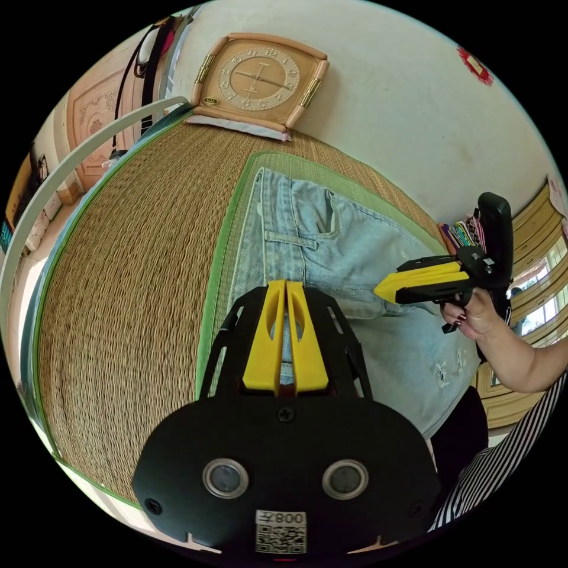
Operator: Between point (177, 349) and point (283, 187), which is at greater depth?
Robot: Point (283, 187) is more distant.
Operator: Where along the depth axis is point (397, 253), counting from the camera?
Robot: Maybe 42.0cm.
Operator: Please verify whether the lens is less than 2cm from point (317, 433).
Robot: No.
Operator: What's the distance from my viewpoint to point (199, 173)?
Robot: Point (199, 173) sits about 28.1cm away.
